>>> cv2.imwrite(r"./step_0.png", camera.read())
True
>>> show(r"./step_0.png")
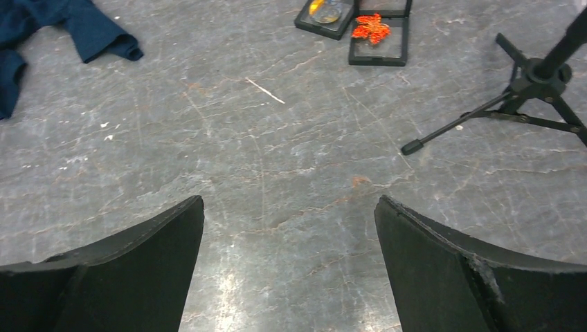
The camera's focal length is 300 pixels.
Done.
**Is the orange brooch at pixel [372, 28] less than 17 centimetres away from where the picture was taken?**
No

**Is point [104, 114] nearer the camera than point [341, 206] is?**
No

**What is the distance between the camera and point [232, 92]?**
39.2 centimetres

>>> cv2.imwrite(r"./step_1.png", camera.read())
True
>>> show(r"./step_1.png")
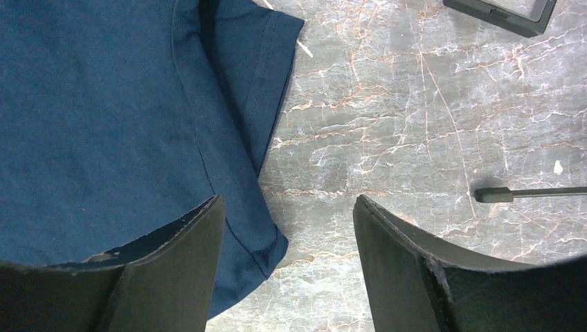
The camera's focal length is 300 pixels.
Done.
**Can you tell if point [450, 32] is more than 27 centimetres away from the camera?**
No

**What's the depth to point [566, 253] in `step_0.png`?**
26.7 centimetres

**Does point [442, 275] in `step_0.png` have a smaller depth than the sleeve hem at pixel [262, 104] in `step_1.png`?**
Yes

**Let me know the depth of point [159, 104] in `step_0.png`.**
40.7 centimetres

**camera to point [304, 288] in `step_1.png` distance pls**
21.8 centimetres

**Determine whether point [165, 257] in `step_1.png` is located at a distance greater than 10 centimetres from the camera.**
No

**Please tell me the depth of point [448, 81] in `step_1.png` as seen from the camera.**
20.6 centimetres

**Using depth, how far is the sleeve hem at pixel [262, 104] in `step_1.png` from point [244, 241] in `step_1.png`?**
8.9 centimetres

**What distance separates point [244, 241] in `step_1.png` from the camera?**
19.3 centimetres

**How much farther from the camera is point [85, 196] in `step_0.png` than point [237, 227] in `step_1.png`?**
18.6 centimetres

